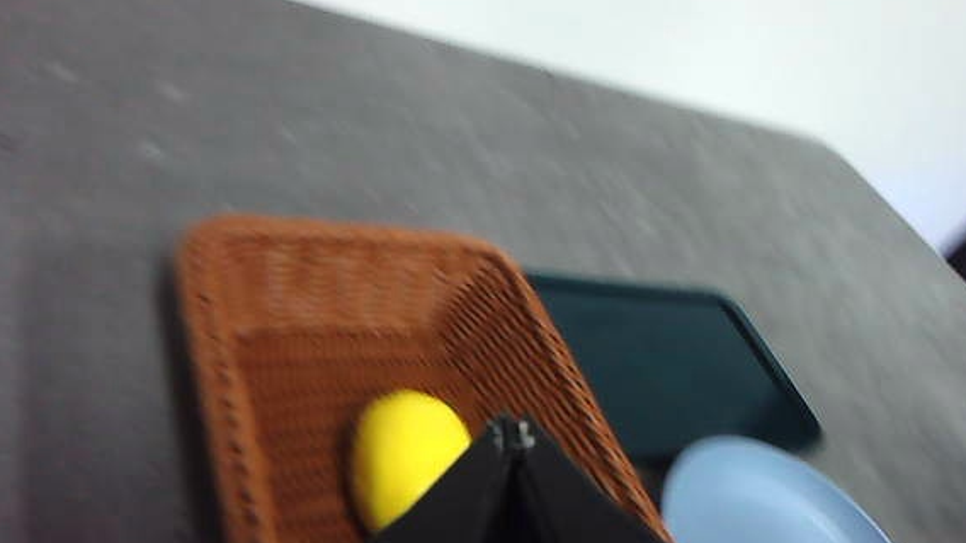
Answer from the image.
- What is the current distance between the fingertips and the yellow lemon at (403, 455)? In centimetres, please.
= 20.9
